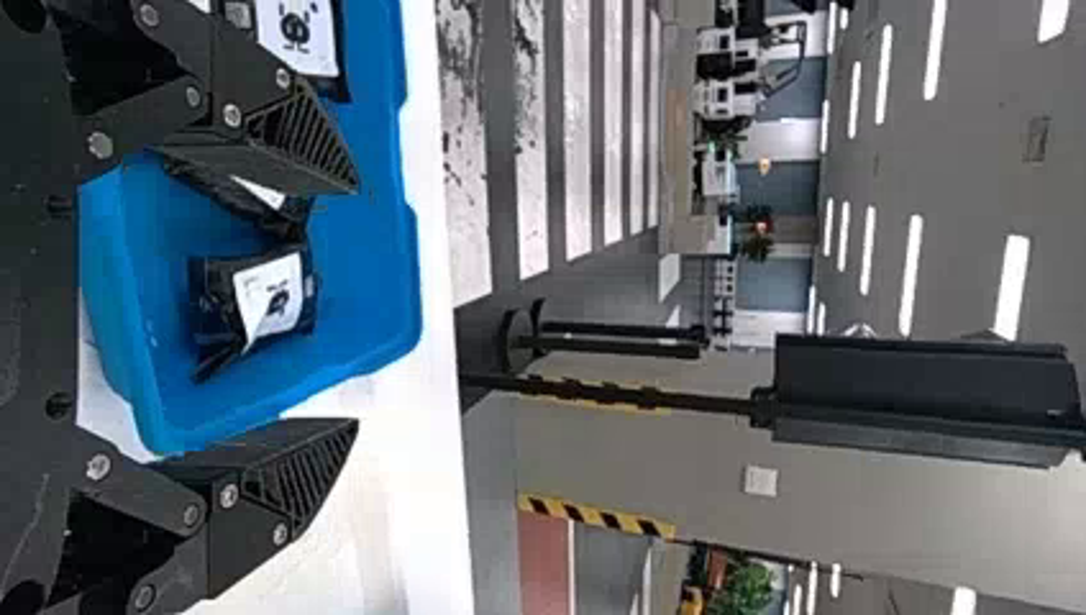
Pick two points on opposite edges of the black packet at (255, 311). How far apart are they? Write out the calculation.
Real span ≈ 8.8 cm
Opposite edges: (192, 321), (317, 303)
Span in the image = √((317 - 192)² + (321 - 303)²) = 126 px
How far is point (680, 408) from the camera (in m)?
1.686
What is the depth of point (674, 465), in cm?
252.9
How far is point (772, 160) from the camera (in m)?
11.499
